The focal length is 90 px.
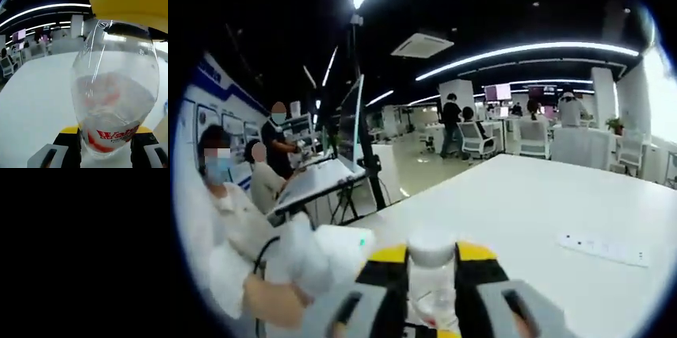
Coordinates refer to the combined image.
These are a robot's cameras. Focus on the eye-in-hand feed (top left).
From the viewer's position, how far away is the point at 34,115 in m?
0.177

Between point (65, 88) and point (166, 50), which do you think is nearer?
point (65, 88)

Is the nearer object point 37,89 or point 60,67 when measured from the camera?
point 37,89

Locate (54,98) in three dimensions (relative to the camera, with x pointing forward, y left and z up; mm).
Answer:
(230, 84, -39)

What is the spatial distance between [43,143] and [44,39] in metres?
3.249

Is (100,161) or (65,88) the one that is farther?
(65,88)

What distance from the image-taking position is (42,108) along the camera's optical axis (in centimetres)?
19.7

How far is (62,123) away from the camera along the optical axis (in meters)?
0.161

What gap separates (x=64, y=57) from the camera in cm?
65.6

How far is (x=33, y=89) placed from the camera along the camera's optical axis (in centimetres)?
28.0

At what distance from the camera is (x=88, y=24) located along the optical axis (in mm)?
4404

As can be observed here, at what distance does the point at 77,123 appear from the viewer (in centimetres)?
16.1

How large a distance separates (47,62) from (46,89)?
1.215 feet

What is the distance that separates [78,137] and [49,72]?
385 millimetres

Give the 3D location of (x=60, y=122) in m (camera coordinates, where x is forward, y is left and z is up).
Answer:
(0.163, 0.052, -0.077)

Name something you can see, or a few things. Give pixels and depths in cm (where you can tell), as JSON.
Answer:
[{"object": "white table", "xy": [34, 111], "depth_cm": 18.8}, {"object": "clear Wahaha water bottle", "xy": [114, 91]}]

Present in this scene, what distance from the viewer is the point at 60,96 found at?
239 millimetres

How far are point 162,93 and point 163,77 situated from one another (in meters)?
0.239
